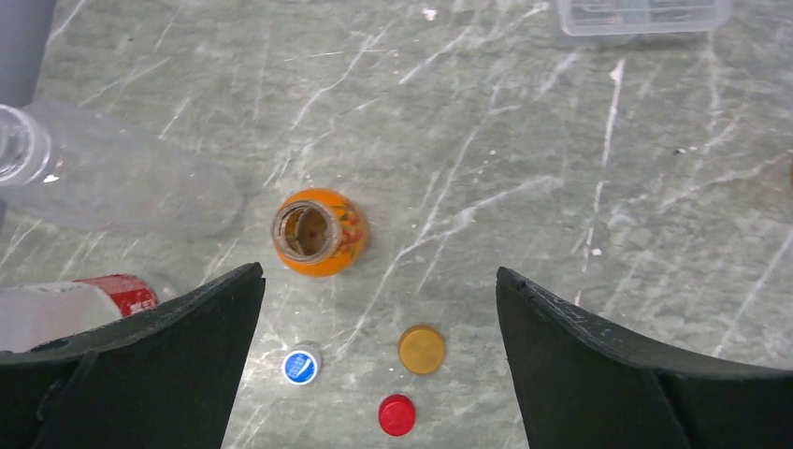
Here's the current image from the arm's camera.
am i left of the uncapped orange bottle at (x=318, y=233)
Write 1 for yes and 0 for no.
0
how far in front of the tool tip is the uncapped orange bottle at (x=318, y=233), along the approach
75 mm along the approach axis.
